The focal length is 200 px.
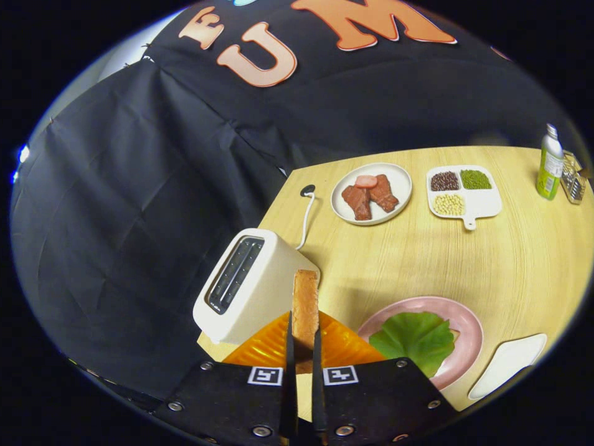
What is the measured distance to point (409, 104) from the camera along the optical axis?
0.448m

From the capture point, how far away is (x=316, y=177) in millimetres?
688

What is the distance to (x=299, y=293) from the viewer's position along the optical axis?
0.127 metres

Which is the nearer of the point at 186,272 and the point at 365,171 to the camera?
the point at 365,171

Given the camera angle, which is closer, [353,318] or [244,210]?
[353,318]

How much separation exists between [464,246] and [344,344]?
12.34 inches

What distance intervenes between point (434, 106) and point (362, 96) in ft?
0.763

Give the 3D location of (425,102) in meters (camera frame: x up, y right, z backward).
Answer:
(0.417, 0.372, -0.405)

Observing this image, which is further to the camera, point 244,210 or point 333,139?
point 244,210

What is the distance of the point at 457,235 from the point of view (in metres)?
0.280

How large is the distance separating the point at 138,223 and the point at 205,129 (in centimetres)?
59.2

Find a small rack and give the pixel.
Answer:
(572, 179)

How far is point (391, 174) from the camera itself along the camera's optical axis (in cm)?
46.7

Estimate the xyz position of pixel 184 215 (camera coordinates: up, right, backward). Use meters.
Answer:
(0.043, -0.524, -0.847)

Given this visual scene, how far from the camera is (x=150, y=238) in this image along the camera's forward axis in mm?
719

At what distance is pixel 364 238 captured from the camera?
1.328 ft

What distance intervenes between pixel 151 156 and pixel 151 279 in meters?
0.632

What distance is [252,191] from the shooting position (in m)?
1.033
